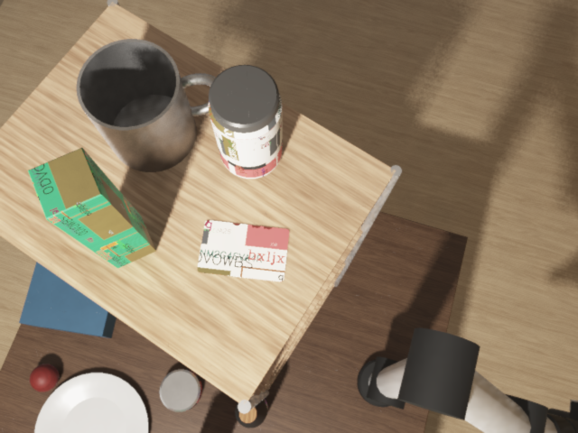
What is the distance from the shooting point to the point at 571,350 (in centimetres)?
181.7

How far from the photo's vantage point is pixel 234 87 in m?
0.473

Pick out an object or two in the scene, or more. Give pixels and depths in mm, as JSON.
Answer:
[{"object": "card", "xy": [243, 251], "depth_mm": 557}, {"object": "box", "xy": [90, 208], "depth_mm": 401}]

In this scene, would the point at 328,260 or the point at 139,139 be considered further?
the point at 328,260

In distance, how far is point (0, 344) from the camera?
5.922ft

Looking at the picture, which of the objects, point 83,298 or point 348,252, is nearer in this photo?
point 348,252

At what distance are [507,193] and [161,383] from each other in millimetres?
1379

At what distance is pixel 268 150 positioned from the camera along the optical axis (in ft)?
1.705

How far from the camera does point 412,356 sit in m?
0.616

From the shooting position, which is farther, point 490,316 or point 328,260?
point 490,316

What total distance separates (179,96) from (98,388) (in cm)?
88.3

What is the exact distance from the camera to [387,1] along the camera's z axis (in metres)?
2.192

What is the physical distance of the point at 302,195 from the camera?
575mm

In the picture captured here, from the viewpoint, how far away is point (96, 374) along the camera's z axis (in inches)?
46.48

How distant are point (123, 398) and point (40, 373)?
175 mm

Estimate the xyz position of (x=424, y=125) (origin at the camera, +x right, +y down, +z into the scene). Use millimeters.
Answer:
(493, -331, 2041)

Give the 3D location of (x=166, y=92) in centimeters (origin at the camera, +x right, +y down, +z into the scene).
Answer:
(-13.0, -13.2, 59.2)

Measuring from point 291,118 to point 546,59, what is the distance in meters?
1.876
